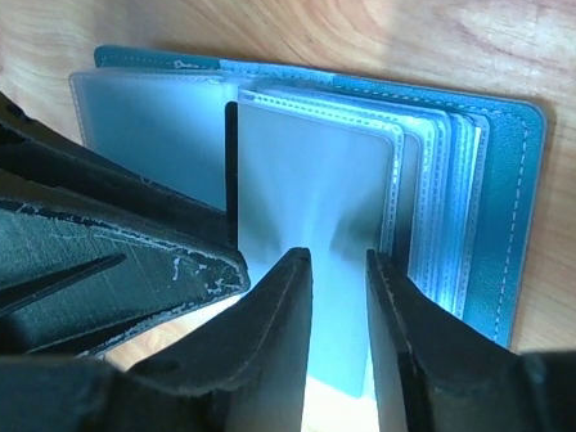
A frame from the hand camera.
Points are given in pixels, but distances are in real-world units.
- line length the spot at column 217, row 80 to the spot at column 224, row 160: 0.024 meters
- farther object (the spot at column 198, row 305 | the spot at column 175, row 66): the spot at column 175, row 66
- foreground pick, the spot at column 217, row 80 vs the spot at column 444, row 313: the spot at column 444, row 313
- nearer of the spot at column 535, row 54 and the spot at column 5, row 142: the spot at column 535, row 54
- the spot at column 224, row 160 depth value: 0.168 meters
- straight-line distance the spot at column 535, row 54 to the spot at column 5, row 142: 0.146 meters
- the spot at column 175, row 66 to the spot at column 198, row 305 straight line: 0.084 meters
